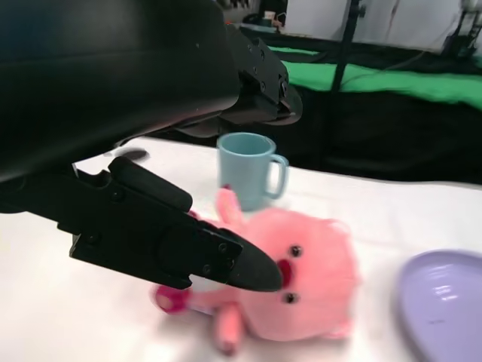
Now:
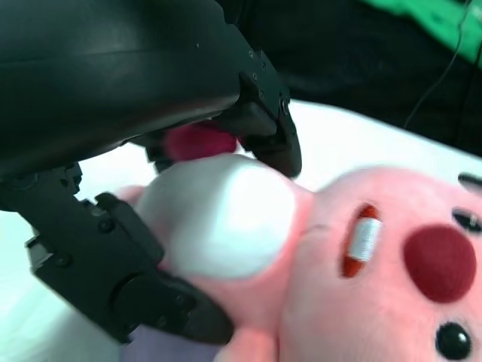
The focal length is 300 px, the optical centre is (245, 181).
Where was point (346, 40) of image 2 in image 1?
[417, 127]
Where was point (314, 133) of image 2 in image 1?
[441, 205]
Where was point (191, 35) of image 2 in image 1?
on the gripper
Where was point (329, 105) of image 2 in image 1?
[414, 179]
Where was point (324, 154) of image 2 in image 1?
[460, 221]
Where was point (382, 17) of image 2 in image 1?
[444, 105]
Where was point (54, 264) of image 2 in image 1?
on the gripper
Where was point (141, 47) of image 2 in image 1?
on the gripper
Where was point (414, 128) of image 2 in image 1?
out of view
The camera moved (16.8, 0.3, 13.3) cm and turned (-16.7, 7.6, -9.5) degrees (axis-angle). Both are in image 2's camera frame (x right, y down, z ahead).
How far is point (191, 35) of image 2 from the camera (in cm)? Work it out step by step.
Same point in image 1: it moves with the camera, so can't triangulate
Estimated depth ≈ 7.6 cm
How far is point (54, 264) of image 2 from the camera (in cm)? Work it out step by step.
Same point in image 1: it moves with the camera, so can't triangulate
Estimated depth ≈ 7.2 cm
